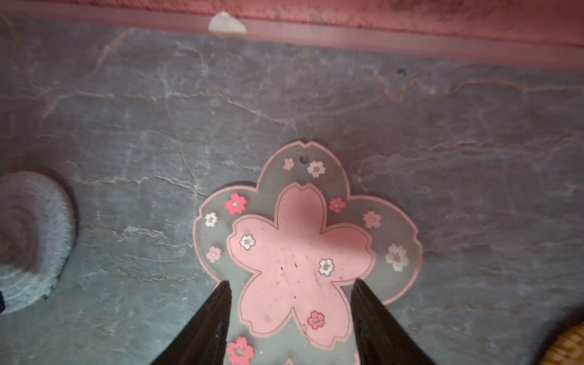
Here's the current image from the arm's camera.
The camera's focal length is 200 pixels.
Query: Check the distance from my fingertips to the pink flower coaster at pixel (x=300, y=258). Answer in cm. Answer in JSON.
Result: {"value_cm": 4.6}
